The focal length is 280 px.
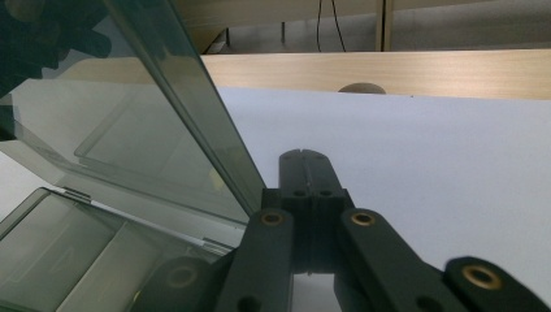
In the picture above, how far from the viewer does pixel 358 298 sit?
0.060 meters

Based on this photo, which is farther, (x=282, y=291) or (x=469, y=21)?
(x=469, y=21)

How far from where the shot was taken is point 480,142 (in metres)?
0.191

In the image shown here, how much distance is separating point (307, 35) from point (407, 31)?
0.541 meters

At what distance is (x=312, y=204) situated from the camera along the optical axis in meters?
0.080

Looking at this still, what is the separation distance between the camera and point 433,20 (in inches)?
59.10

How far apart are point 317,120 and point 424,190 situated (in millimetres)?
102

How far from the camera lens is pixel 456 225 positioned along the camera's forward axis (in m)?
0.160

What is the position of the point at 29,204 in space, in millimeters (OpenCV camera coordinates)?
(-174, 35, 199)

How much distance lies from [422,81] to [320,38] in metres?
1.265

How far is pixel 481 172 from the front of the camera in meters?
0.177

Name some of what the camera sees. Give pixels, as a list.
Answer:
- lid [176, 111]

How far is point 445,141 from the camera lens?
19.9 centimetres

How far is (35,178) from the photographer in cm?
28.1

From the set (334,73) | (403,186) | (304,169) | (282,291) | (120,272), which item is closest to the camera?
(282,291)

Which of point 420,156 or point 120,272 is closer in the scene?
point 120,272

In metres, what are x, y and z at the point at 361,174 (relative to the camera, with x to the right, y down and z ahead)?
(0.061, 0.014, 0.198)

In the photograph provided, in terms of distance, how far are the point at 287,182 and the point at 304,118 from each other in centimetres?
16.6
